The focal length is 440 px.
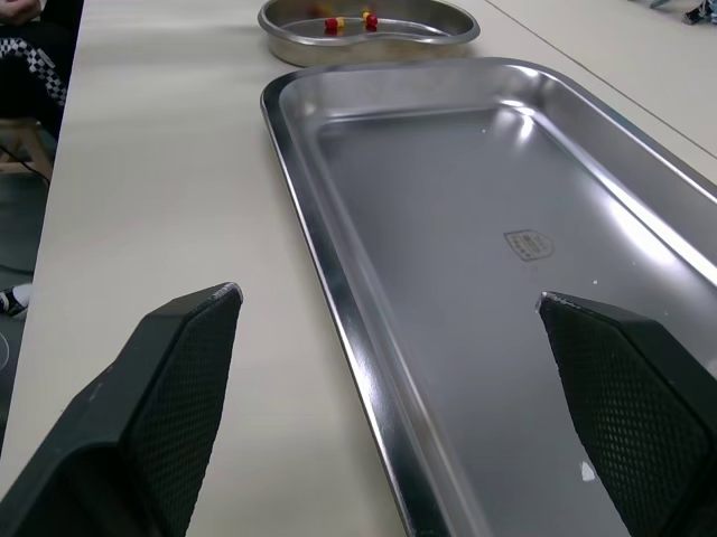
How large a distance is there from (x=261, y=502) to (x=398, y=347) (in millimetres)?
73

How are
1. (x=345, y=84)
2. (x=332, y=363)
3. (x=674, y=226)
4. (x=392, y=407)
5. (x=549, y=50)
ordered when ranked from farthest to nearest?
(x=549, y=50), (x=345, y=84), (x=674, y=226), (x=332, y=363), (x=392, y=407)

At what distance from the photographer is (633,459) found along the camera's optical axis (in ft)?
0.227

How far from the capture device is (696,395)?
0.061 meters

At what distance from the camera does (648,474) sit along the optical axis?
0.216 ft

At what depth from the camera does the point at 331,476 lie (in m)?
0.139

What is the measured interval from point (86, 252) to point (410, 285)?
145 mm

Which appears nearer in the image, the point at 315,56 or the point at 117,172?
the point at 117,172

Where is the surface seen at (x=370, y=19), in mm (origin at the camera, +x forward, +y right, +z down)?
(388, 10, -225)

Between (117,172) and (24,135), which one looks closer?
(117,172)

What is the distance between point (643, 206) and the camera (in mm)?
243

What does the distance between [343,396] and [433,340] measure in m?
0.043

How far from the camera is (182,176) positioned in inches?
9.22

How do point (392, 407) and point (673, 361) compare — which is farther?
point (392, 407)

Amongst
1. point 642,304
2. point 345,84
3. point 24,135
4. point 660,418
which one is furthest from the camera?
point 24,135

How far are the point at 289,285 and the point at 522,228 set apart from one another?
124 millimetres

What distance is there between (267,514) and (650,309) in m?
0.183

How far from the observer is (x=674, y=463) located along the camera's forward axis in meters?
0.061

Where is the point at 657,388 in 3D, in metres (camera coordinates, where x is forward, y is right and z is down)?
(0.064, 0.044, 0.018)

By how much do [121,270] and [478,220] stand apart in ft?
0.564

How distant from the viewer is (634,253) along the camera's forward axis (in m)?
0.222

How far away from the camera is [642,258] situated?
220 millimetres

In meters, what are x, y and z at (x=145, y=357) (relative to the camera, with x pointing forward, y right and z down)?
(0.065, -0.032, 0.013)
